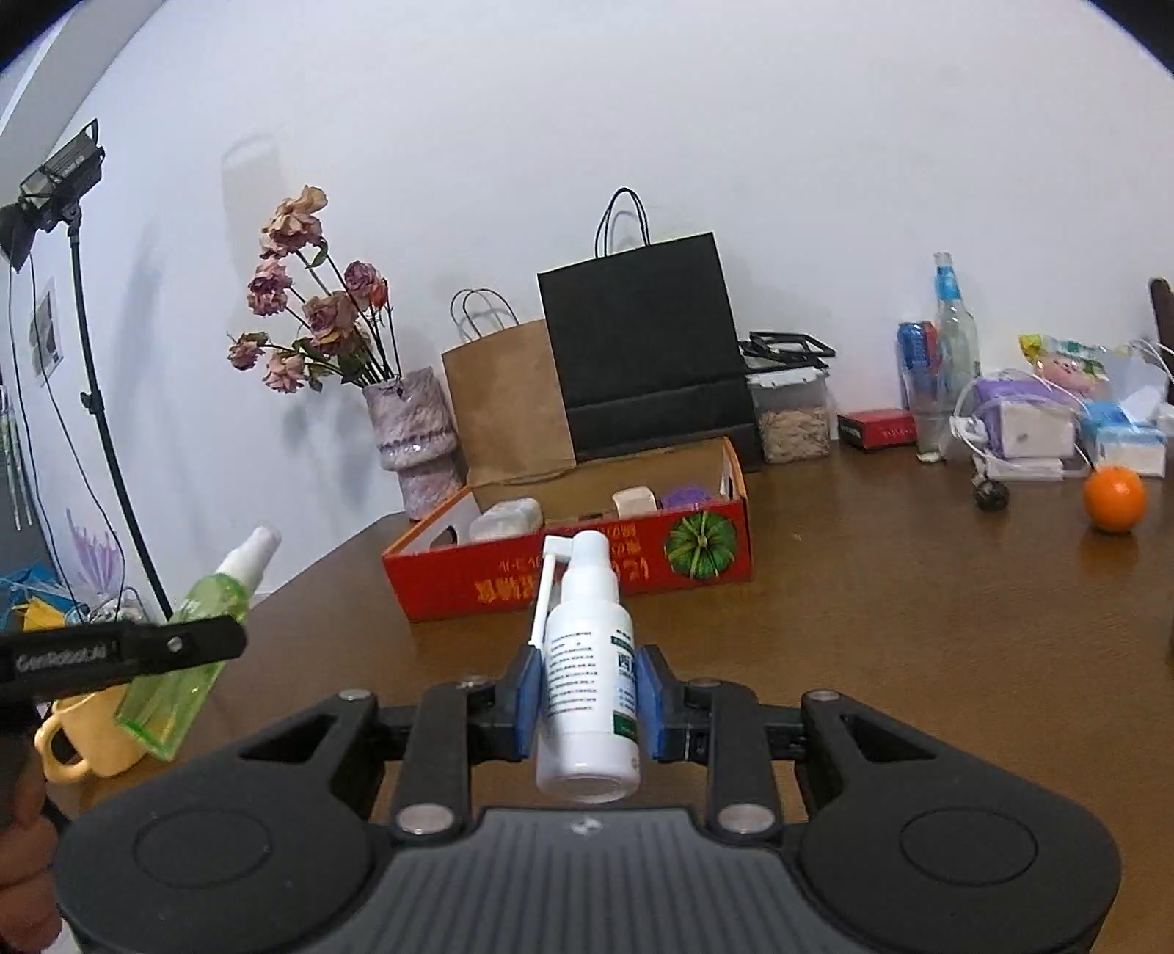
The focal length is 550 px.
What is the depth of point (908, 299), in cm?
66.1
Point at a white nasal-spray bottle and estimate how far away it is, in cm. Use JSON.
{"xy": [588, 753], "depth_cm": 11.7}
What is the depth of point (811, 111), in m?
0.58
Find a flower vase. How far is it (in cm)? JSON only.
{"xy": [409, 412], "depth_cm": 81.4}
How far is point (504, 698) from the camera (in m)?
0.10
